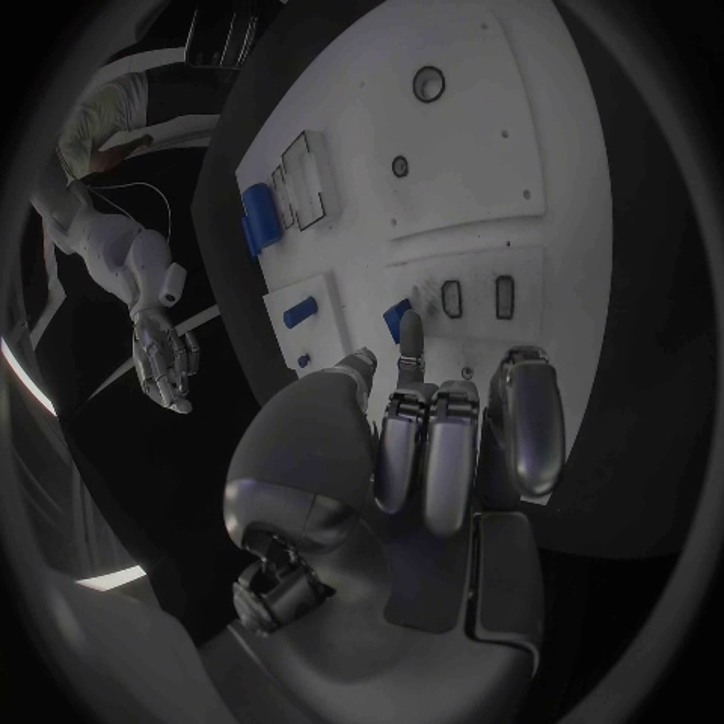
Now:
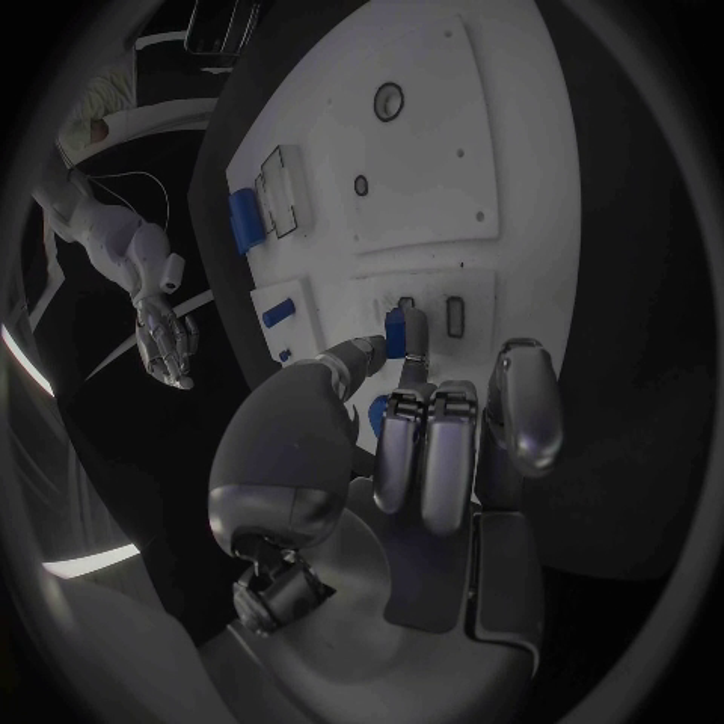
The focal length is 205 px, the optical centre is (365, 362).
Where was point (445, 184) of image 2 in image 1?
[491, 164]
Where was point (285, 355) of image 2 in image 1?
[304, 360]
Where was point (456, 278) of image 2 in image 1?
[505, 256]
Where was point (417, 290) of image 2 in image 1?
[463, 272]
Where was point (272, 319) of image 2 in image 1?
[294, 318]
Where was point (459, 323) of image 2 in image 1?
[508, 303]
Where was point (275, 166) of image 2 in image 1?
[297, 155]
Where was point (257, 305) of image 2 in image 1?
[271, 310]
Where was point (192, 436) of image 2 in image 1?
[198, 456]
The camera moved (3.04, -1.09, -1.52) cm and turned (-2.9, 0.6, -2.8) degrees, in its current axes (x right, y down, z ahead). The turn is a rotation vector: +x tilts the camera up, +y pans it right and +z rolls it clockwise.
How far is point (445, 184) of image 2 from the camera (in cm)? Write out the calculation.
In image 1: (491, 164)
Lens distortion: too large to triangulate
Depth ~ 9.4 cm
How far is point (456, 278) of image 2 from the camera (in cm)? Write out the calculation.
In image 1: (505, 256)
Lens distortion: too large to triangulate
Depth ~ 11.5 cm
